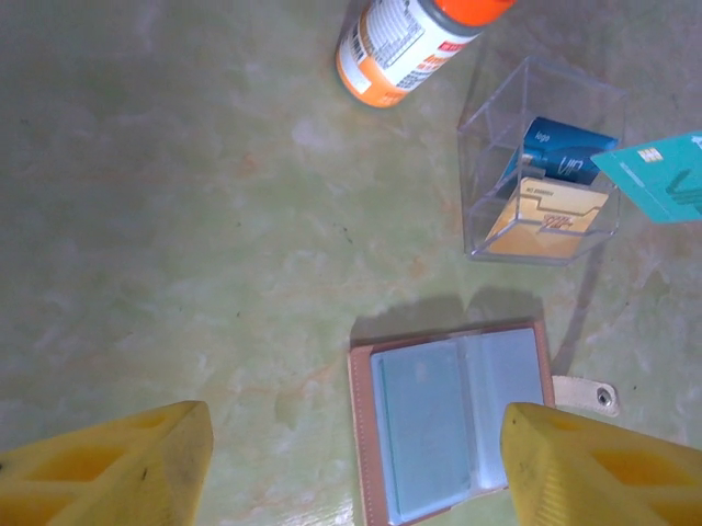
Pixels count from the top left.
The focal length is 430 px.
Give me the depth of the teal credit card at pixel column 658, row 176. (in cm) 24.0 centimeters
What's the range from the camera to the surface at column 225, row 98 in cm? 23.7 centimeters
Is it the case that the surface at column 461, row 368 lies farther from the camera than the surface at column 225, row 220? yes
how far away is the surface at column 357, row 437 from the camera in this shot
(in cm) 23.9 centimeters
Guess how far the surface at column 552, row 253 is from the lens. (in cm) 32.1 centimeters
Estimate depth: the surface at column 695, row 209. (in cm) 25.1 centimeters
